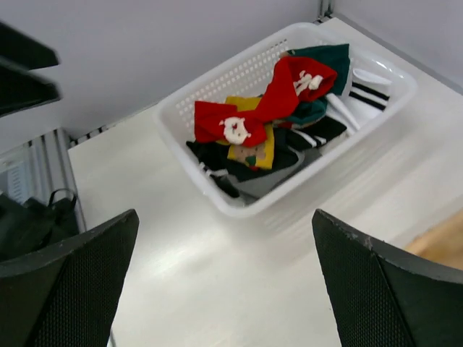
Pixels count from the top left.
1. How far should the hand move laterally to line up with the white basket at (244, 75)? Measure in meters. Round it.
0.03 m to the right, more or less.
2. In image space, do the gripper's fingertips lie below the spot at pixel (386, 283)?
No.
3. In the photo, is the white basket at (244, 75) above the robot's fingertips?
Yes.
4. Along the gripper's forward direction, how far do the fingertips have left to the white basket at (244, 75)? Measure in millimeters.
Looks like 399 mm.
